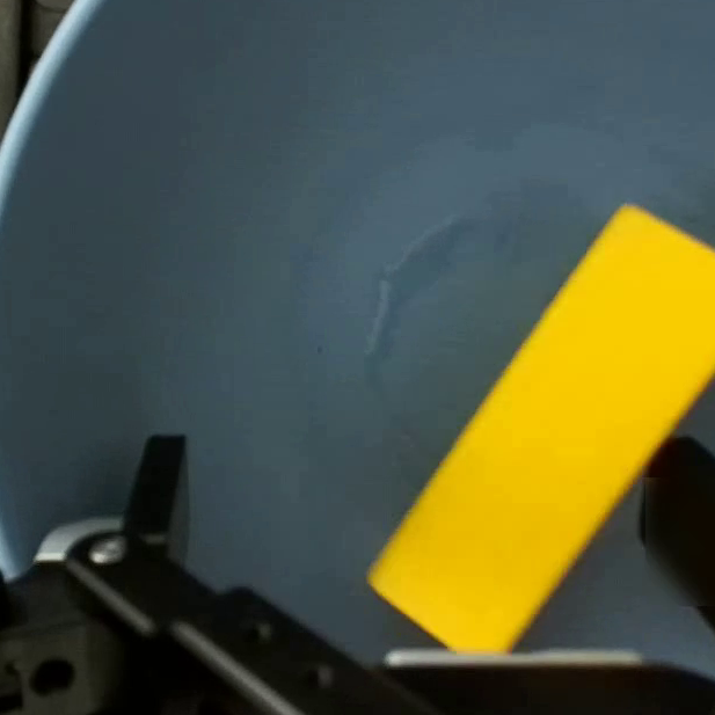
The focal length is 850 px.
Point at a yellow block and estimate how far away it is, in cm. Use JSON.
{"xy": [656, 307], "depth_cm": 15.5}
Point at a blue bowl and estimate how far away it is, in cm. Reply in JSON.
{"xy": [337, 136], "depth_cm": 17.0}
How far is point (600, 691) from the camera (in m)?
0.091
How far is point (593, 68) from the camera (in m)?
0.168
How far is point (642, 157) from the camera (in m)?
0.178
